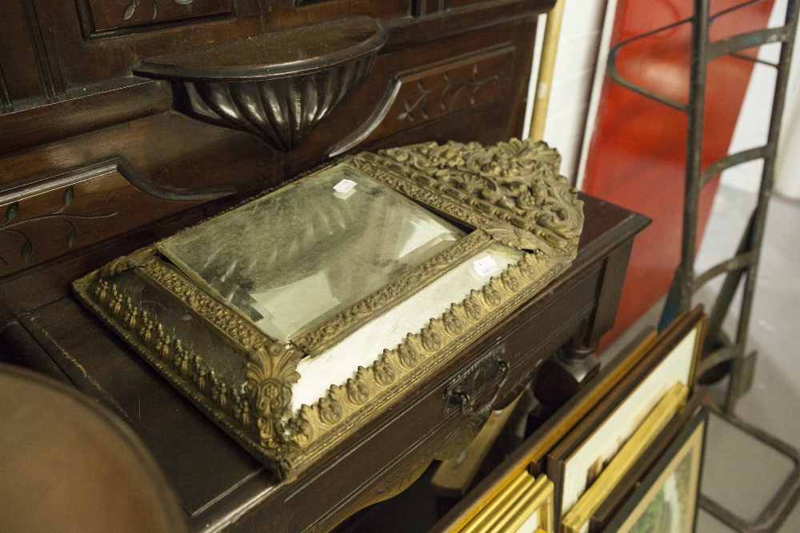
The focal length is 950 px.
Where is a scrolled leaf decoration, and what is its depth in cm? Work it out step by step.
Location: (501, 187)
Endpoints: (384, 150), (582, 220)
Span in the image = √((582 - 384)² + (220 - 150)²) = 210 px
Real span ≈ 31.8 cm
Distance = focal length × real span / span in the image = 950 × 31.8 / 210 = 143.9 cm
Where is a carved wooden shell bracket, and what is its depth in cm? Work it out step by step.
Location: (273, 77)
Endpoints: (136, 72), (374, 60)
Span in the image = √((374 - 136)² + (72 - 60)²) = 238 px
Real span ≈ 30.8 cm
Distance = focal length × real span / span in the image = 950 × 30.8 / 238 = 122.9 cm
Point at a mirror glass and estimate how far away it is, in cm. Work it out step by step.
Location: (308, 248)
Endpoints: (183, 272), (464, 232)
Span in the image = √((464 - 183)² + (272 - 232)²) = 284 px
Real span ≈ 37.7 cm
Distance = focal length × real span / span in the image = 950 × 37.7 / 284 = 126.1 cm
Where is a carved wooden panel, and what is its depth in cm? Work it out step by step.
Location: (438, 93)
Endpoints: (331, 151), (512, 58)
Span in the image = √((512 - 331)² + (151 - 58)²) = 203 px
Real span ≈ 33.9 cm
Distance = focal length × real span / span in the image = 950 × 33.9 / 203 = 158.6 cm
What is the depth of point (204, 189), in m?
1.355
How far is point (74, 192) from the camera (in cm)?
121.1
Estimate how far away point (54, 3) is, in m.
1.110
